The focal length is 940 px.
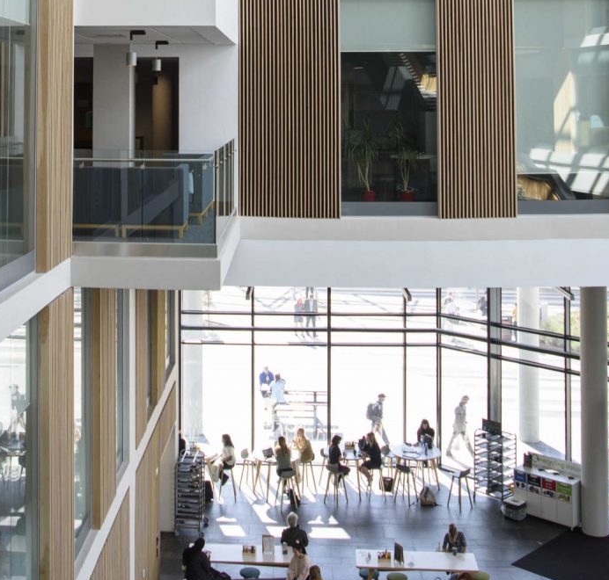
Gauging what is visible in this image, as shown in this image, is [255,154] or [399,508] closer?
[255,154]

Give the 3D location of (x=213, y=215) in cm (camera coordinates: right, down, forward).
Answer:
(-88, -71, 898)

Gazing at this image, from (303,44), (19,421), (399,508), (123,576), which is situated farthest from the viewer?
(399,508)

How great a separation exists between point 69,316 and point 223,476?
11.0 meters

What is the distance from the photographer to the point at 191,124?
499 inches

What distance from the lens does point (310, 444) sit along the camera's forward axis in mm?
20149

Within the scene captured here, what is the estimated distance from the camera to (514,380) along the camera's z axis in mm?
19928

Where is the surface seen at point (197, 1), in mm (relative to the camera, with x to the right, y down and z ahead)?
(-1090, -2938, 9548)

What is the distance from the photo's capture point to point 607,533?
17.2 meters

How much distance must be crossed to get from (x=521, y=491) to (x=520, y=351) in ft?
10.2

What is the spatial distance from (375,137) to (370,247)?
59.8 inches

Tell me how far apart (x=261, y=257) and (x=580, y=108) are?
4.84 metres

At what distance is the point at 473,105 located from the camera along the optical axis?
13.0m

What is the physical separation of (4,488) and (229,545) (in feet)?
29.9

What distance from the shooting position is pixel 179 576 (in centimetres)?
1513

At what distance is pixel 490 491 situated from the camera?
18918 mm

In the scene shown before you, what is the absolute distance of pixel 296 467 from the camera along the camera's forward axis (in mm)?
19096

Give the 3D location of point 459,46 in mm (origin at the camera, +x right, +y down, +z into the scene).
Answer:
(2108, -3322, 12934)

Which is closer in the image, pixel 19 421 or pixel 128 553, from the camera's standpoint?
pixel 19 421

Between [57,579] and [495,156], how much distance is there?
8.40m

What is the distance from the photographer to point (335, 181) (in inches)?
513

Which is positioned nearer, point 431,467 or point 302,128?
point 302,128

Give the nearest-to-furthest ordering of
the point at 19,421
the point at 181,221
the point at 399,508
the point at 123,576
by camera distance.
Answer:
the point at 19,421, the point at 181,221, the point at 123,576, the point at 399,508
